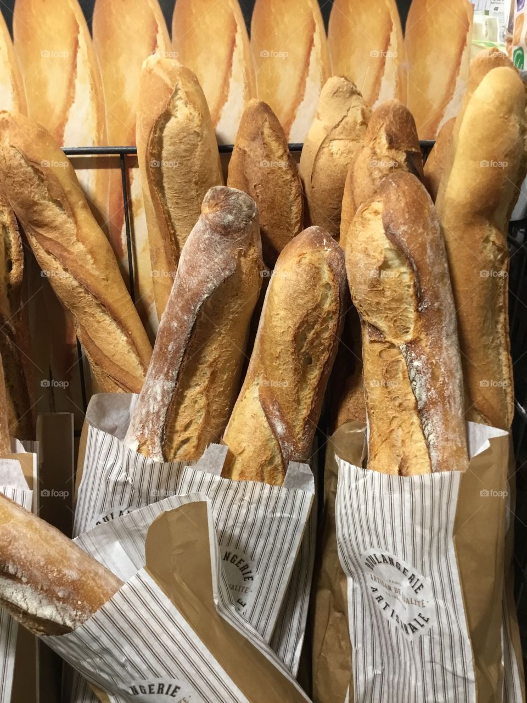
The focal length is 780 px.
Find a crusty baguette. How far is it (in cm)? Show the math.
Pixel: (407, 331)
Endpoints: (390, 175), (421, 472)
Apparent span = √((421 − 390)² + (472 − 175)²) = 299 px
Physical span ≈ 23.0 cm
Distance from the camera = focal length × physical span ÷ apparent span = 780 × 23.0 ÷ 299 = 60.0 cm
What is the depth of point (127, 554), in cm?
60.2
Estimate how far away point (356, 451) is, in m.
0.659
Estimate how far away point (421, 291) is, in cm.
59.8
